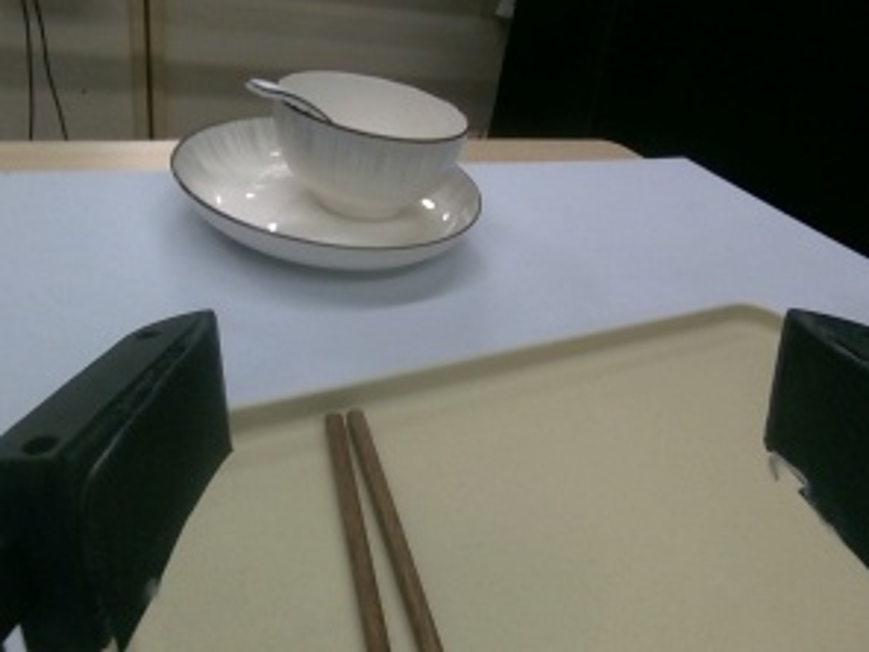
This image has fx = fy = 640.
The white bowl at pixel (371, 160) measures 4 in across.
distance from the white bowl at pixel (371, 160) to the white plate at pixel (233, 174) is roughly 4 in
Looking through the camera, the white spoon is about 13 in away.
